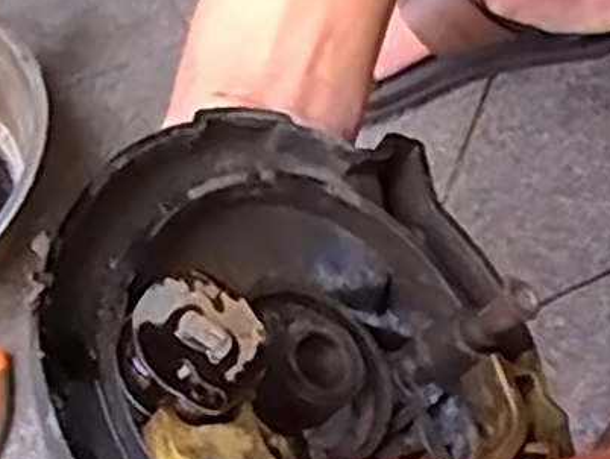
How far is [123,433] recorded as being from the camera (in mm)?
234

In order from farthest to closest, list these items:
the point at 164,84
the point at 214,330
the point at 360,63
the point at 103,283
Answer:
the point at 164,84 > the point at 360,63 > the point at 103,283 > the point at 214,330

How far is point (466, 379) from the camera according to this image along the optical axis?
281 millimetres

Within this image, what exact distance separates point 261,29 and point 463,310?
11.2cm

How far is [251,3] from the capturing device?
0.330m

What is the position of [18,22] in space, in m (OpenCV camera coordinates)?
(-0.206, -0.148, 0.740)

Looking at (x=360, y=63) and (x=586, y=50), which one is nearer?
(x=360, y=63)

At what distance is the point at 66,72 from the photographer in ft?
2.308

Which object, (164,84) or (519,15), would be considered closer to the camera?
(519,15)

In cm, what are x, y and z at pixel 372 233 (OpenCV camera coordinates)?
(2.1, 0.1, 30.7)

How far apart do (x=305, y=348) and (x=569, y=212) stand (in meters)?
0.369

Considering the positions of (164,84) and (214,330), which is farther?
(164,84)

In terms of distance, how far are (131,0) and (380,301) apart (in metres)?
0.496

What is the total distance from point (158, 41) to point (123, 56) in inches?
1.15

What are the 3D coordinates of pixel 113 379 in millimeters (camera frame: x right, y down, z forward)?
(-46, 36, 239)

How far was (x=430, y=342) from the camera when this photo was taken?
0.297 meters

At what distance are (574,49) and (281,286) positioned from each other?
41.2 centimetres

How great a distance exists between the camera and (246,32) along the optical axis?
12.90 inches

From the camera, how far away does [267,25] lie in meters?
0.329

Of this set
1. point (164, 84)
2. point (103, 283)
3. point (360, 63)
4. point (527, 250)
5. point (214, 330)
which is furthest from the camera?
point (164, 84)

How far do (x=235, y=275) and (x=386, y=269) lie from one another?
0.173 feet

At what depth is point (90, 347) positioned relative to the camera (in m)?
0.243

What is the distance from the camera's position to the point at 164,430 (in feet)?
0.701
